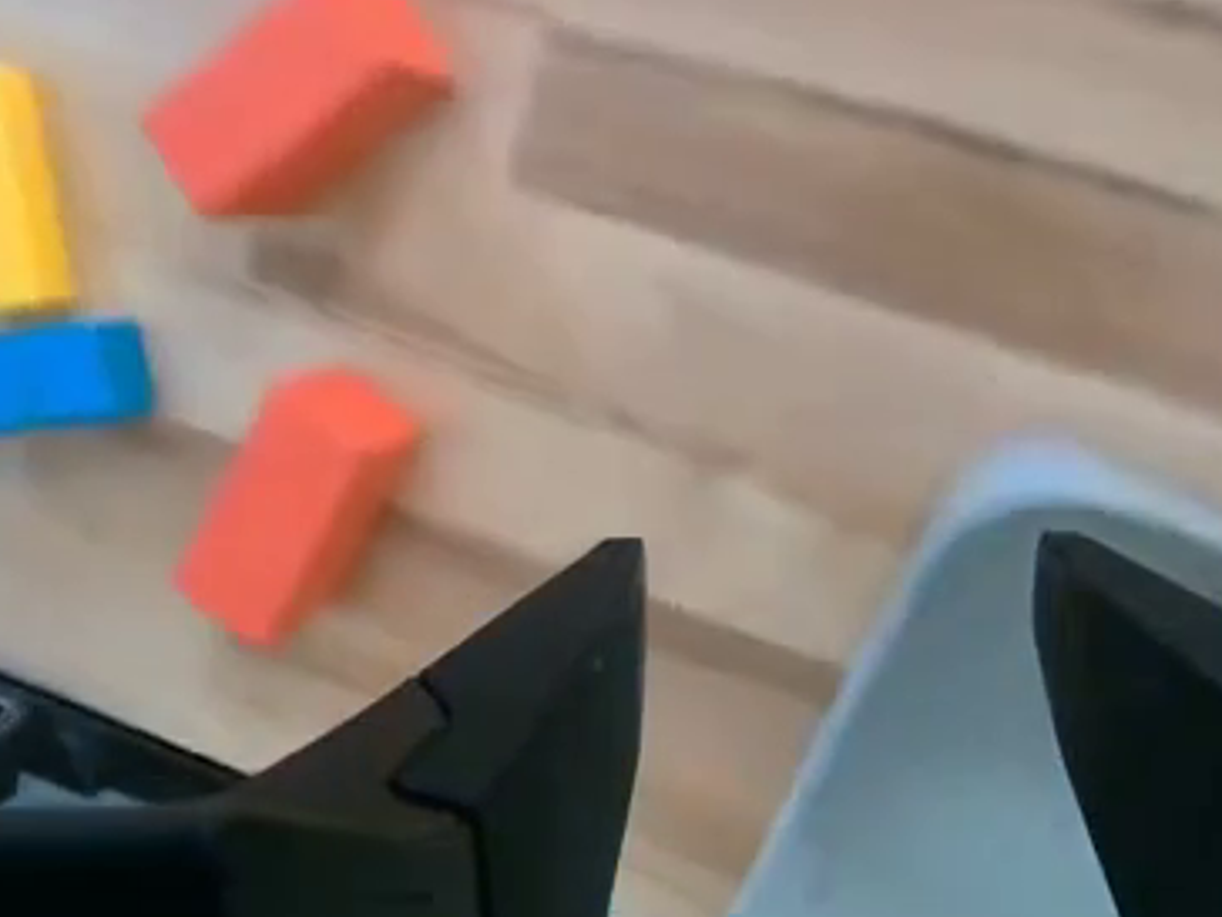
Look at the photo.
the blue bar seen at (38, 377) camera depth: 28 centimetres.
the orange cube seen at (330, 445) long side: 7 centimetres.
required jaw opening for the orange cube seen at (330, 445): 4 centimetres.
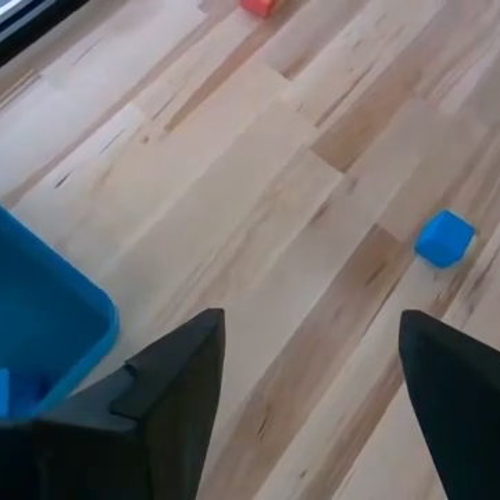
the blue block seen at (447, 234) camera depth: 35 centimetres.
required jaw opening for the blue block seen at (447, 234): 3 centimetres.
